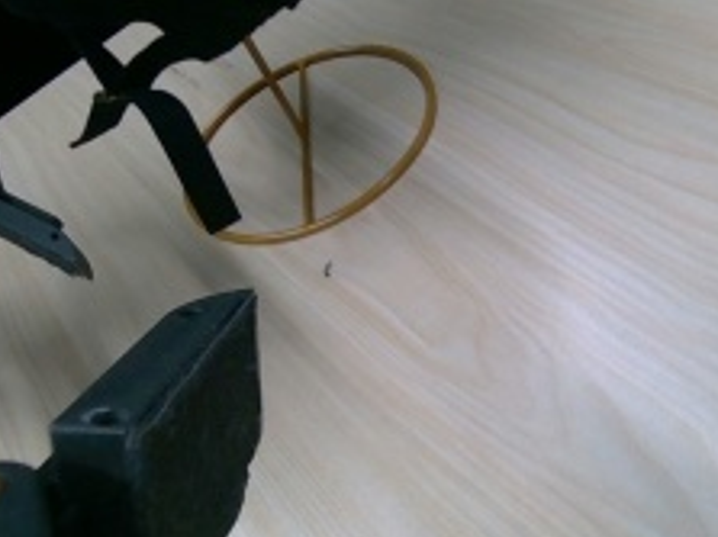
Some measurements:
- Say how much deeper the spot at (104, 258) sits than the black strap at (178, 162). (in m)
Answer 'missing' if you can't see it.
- Behind the black strap at (178, 162), at a greater camera distance, sits the spot at (104, 258), by 0.115 m.
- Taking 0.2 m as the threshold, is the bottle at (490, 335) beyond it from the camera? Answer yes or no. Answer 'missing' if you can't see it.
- missing
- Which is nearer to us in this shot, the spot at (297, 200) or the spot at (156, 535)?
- Comparing the spot at (297, 200) with the spot at (156, 535), the nearer to the camera is the spot at (156, 535).
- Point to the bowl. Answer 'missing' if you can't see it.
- missing
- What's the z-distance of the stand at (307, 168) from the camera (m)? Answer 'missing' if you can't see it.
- From the viewpoint of this photo, the stand at (307, 168) is 0.398 m away.
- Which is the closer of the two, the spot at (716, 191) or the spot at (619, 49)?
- Between the spot at (716, 191) and the spot at (619, 49), the one that comes first in depth is the spot at (716, 191).
